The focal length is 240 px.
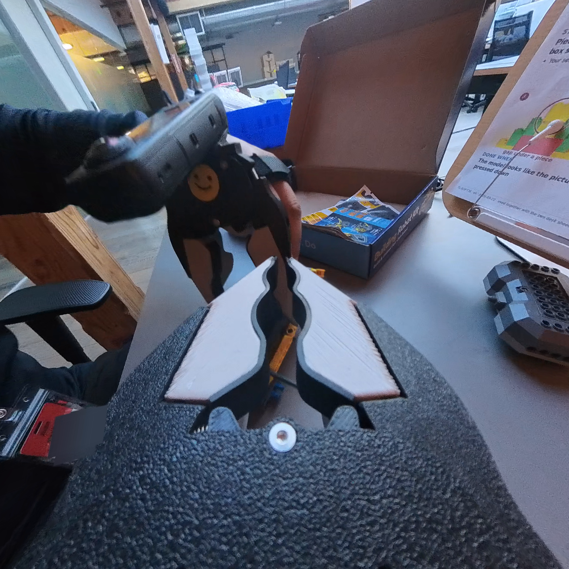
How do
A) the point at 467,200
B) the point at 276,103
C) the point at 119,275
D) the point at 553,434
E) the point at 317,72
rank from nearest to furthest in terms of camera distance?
the point at 553,434 < the point at 467,200 < the point at 317,72 < the point at 276,103 < the point at 119,275

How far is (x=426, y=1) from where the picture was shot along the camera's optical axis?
355mm

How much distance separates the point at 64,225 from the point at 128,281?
0.323 meters

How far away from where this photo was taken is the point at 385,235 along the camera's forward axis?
0.299m

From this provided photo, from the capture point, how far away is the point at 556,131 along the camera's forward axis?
0.221 meters

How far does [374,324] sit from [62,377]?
48.9 centimetres

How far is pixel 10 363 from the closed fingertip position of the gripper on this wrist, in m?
0.397

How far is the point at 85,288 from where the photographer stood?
0.480 metres

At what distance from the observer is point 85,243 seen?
0.808m

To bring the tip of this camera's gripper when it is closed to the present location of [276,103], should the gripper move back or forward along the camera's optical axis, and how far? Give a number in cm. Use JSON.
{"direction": "forward", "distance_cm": 45.4}

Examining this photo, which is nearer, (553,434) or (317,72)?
(553,434)

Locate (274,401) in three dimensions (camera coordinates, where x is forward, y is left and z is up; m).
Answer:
(0.221, 0.009, -0.108)

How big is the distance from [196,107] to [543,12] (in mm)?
4298

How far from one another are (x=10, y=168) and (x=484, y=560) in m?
0.442

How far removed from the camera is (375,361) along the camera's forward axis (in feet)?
0.242

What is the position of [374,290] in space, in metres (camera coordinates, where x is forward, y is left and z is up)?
(0.305, -0.115, -0.007)

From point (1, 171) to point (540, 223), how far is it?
559 millimetres

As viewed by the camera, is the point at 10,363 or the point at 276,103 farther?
the point at 276,103

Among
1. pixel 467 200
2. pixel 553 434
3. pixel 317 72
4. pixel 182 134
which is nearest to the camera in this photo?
pixel 182 134

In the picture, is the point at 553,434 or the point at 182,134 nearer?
the point at 182,134

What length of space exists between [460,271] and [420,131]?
0.848 ft

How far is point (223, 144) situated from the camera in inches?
6.43

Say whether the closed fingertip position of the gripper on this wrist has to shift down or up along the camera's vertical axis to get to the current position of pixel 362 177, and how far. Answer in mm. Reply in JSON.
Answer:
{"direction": "up", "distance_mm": 200}

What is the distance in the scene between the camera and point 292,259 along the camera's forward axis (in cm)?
13.3

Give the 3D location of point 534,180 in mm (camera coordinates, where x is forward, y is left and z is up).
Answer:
(231, -243, 101)

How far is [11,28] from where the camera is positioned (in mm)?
2705

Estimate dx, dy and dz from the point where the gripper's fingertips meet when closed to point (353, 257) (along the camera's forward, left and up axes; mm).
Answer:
(158, -91, 22)
